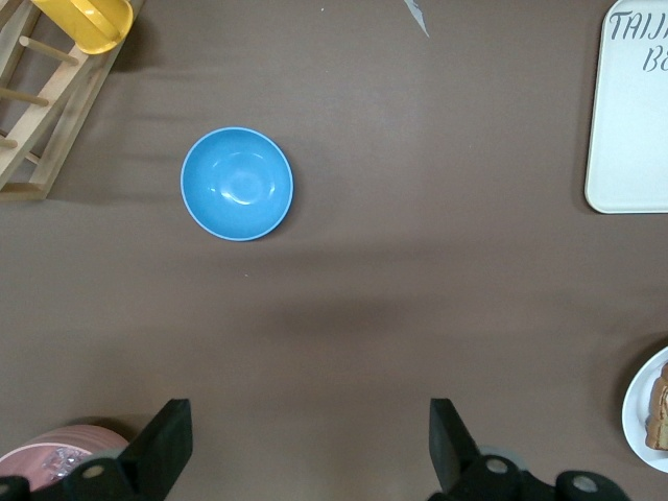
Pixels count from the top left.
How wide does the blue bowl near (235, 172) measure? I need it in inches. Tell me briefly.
The blue bowl near (235, 172) measures 5.3 inches across.
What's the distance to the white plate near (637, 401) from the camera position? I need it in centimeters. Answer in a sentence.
From the lens, the white plate near (637, 401) is about 58.7 centimeters away.
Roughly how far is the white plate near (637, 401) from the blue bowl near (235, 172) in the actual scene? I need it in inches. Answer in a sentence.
The direct distance between the white plate near (637, 401) and the blue bowl near (235, 172) works out to 25.9 inches.
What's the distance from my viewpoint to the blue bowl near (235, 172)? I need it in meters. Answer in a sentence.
The z-distance from the camera to the blue bowl near (235, 172) is 0.515 meters.
